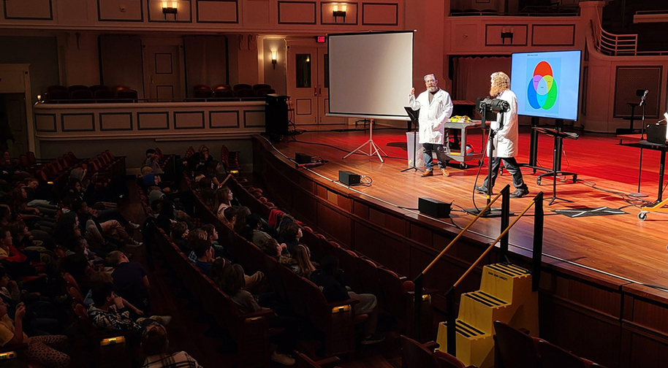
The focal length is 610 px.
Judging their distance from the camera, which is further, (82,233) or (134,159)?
(134,159)

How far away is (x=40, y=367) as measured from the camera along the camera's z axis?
3568 mm

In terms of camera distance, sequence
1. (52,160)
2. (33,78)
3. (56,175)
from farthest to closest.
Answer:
(33,78)
(52,160)
(56,175)

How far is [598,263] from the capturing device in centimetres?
403

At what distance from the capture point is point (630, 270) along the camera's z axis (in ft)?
12.7

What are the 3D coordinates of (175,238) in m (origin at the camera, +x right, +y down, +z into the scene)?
(-1.43, 0.49, 5.50)

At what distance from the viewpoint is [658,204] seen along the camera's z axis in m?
5.12

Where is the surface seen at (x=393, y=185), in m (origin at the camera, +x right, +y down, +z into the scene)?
(0.68, 0.01, 6.98)

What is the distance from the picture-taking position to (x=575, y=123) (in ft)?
45.3

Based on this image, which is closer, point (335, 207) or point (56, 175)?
point (335, 207)

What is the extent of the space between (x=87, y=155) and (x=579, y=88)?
29.2 feet

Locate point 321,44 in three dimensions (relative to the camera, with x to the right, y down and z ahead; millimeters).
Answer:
(-282, -3269, 14328)

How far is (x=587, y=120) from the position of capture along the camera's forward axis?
531 inches

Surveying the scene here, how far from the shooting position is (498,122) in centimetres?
538

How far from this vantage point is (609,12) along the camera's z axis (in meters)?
14.6

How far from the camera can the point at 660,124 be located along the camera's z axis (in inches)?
237

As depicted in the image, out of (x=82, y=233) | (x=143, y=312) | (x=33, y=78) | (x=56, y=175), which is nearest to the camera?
(x=143, y=312)

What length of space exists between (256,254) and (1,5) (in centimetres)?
895

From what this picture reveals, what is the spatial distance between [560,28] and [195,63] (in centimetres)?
817

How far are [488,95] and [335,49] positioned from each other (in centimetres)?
642

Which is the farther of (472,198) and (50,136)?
(50,136)

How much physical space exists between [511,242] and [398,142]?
6.55m

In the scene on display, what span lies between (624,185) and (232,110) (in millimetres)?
7510
